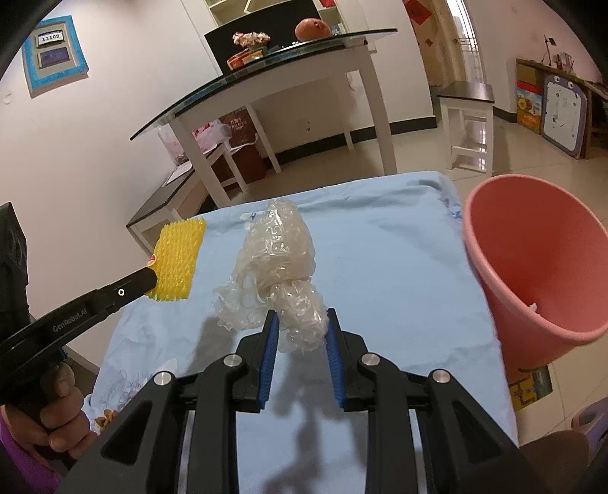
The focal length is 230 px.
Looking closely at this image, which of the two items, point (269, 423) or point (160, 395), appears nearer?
point (160, 395)

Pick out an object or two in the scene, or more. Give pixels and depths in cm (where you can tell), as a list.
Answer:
- crumpled clear bubble wrap (277,251)
- cloth (399,266): 21.2 cm
- pink bucket (532,258)

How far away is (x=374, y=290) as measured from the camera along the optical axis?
0.674ft

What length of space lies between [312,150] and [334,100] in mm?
466

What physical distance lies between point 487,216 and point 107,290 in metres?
0.365

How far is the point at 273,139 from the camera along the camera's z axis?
1731mm

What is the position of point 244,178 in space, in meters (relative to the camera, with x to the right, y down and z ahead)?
(-0.465, -0.632, 1.759)

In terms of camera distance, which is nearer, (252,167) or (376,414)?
(376,414)

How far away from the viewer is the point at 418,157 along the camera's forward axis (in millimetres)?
1294

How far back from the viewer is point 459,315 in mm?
149

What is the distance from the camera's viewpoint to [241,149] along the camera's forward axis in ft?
5.280

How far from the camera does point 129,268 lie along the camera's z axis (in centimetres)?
90.9

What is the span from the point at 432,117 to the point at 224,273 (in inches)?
83.06

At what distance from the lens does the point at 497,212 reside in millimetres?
209

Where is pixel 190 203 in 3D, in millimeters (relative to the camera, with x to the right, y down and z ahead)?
(-798, -385, 1501)

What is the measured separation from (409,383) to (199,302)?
0.904 feet

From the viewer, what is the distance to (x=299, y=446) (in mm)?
129

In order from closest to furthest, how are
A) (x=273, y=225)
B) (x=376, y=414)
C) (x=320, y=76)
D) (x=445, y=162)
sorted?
(x=376, y=414)
(x=273, y=225)
(x=320, y=76)
(x=445, y=162)
